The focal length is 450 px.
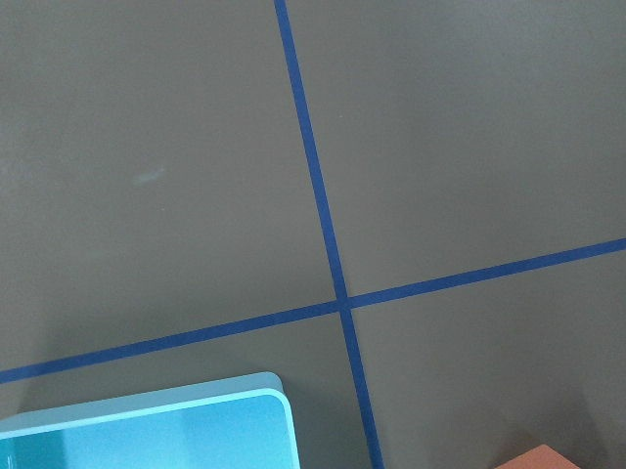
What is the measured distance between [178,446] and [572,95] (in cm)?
46.4

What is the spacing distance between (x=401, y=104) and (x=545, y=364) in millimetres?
263

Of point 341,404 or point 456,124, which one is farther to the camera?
point 456,124

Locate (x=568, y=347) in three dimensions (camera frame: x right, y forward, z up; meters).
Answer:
(0.225, 0.399, -0.098)

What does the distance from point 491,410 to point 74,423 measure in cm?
32.4

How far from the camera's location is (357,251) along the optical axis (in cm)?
39.6

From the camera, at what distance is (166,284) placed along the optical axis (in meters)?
0.384

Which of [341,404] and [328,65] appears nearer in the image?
[341,404]

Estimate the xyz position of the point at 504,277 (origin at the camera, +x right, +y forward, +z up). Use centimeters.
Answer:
(16.9, 40.2, -3.7)

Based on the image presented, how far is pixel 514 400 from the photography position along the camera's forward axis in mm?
392

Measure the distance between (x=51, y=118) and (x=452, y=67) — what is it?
0.357 metres

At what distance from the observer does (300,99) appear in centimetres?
40.5

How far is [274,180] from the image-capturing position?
39.7 cm

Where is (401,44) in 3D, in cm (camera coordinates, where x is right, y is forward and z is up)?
(8.1, 41.4, 17.6)

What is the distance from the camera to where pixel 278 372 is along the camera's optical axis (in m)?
0.384

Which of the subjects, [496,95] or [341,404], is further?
[496,95]

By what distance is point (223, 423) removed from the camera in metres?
0.370

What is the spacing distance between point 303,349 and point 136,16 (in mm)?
328

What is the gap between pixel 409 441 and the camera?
1.261 ft

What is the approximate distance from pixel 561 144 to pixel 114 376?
0.442 m

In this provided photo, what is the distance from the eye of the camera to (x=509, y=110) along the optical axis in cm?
41.5
